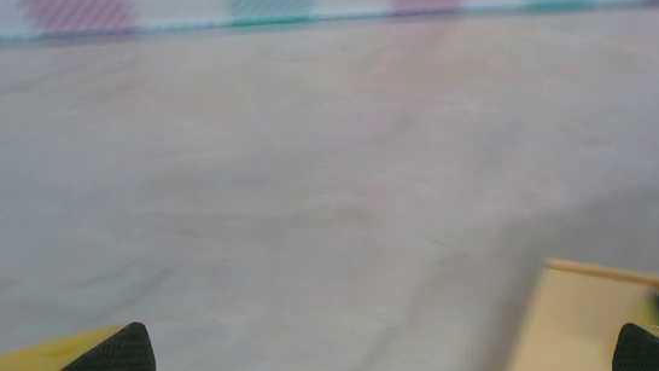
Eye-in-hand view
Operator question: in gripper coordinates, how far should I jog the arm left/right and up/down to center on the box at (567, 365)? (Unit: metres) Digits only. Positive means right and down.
(+0.123, +0.177)
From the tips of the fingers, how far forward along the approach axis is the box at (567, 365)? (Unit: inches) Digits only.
6.0
